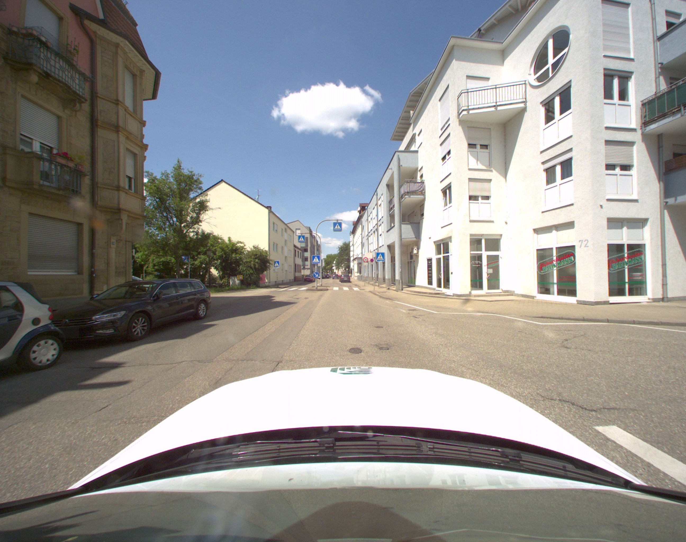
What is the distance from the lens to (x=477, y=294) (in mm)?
13769

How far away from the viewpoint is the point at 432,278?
17166 millimetres

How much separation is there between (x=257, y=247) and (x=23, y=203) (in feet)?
77.7

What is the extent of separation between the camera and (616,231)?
399 inches

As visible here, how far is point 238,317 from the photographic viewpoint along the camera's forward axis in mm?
9452

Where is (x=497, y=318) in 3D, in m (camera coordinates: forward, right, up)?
(8.48, 4.94, -1.59)

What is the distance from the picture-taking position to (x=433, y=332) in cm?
649

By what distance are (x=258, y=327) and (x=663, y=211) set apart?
52.5 feet

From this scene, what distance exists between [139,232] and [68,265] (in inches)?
115

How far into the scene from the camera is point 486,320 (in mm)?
7975

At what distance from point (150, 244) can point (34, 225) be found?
46.4 ft

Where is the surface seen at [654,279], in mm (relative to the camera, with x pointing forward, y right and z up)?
(10183, 12183, -402)

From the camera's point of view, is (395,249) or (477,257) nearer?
(477,257)

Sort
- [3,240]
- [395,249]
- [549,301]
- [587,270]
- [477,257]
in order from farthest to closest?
[395,249] → [477,257] → [549,301] → [587,270] → [3,240]

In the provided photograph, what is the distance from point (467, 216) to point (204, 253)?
1023 inches

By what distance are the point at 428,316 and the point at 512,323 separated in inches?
98.4

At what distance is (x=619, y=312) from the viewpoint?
8.38 m

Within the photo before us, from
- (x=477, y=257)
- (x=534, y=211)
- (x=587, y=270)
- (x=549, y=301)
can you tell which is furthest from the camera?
(x=477, y=257)

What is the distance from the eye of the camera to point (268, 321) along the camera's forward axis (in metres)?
8.38

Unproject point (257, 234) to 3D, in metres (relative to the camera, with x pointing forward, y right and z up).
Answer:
(32.23, -11.28, 4.34)

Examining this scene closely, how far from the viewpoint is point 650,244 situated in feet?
33.5

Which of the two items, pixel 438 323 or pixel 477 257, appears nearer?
pixel 438 323

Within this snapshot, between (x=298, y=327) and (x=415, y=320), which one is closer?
(x=298, y=327)
